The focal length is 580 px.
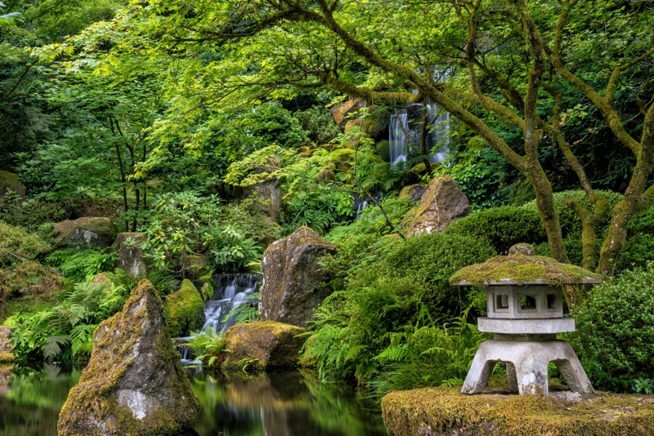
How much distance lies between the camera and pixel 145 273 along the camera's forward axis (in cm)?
1407

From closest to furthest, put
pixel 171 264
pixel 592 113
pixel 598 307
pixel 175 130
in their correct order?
pixel 598 307, pixel 175 130, pixel 592 113, pixel 171 264

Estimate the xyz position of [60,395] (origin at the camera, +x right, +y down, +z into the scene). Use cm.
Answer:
(-367, 245, 795)

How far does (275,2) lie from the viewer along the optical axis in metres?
6.58

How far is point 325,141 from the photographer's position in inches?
837

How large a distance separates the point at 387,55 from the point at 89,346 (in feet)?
27.3

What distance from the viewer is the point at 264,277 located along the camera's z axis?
11477 millimetres

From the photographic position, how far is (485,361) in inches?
191

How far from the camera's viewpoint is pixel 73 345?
39.0 feet

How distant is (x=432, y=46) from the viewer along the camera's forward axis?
9.59 meters

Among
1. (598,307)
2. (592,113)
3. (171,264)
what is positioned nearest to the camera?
(598,307)

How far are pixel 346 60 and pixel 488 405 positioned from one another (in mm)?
4998

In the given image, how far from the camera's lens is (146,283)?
6.18 m

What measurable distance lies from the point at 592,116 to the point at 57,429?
33.4ft

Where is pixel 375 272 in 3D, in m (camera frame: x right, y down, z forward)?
(0.70, 0.78, 8.27)

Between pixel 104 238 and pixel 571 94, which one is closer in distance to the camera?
pixel 571 94

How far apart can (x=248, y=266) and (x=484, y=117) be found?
22.6ft

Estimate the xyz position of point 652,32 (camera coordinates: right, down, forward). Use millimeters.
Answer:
(4256, -2430, 7551)

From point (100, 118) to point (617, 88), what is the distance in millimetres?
15910

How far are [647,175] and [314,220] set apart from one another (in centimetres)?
1211

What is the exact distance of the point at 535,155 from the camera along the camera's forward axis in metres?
6.11

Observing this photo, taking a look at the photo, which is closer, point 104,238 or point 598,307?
point 598,307

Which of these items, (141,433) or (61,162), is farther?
(61,162)
